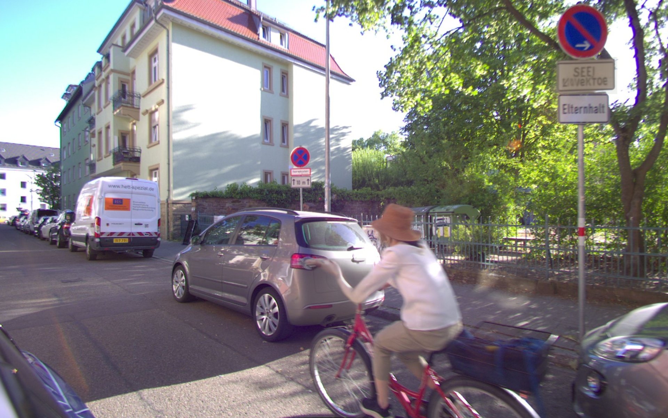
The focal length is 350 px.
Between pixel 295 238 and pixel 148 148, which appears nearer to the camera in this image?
pixel 295 238

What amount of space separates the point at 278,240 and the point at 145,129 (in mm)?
20205

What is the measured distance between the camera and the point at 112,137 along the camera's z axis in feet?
73.6

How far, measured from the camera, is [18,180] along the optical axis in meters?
72.5

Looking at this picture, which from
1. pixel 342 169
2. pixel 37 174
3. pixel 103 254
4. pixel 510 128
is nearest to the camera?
pixel 103 254

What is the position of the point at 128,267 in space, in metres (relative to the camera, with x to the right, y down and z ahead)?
(-5.64, 1.64, 9.76)

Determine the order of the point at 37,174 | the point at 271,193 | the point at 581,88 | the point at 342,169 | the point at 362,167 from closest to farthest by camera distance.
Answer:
the point at 581,88 < the point at 271,193 < the point at 342,169 < the point at 362,167 < the point at 37,174

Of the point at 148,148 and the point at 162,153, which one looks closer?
the point at 162,153

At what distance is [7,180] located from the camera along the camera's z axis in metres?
71.0

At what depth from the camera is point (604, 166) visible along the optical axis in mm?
7008

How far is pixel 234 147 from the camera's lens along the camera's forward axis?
20497mm

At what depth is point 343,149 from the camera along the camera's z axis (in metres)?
26.5

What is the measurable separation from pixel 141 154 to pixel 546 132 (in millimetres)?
22608

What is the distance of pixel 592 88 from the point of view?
12.5ft

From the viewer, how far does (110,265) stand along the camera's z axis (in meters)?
10.1

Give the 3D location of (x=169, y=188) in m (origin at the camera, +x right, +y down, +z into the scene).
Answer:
(-8.30, -0.96, 18.15)

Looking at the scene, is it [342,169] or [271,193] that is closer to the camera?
[271,193]

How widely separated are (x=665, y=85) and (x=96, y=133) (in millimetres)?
30286

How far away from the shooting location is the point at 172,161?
58.9 feet

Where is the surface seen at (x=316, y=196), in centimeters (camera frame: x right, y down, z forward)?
(-69, -61, 1988)

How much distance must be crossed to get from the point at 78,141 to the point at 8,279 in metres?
35.1

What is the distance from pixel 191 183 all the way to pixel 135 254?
6059mm

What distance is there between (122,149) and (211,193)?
887 centimetres
